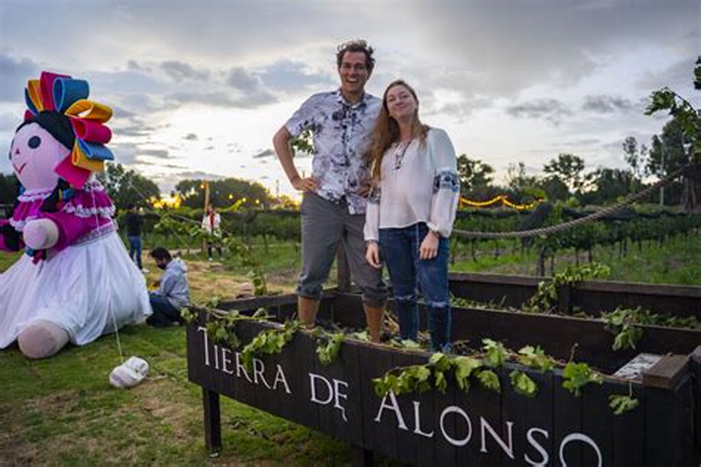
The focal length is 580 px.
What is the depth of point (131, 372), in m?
4.188
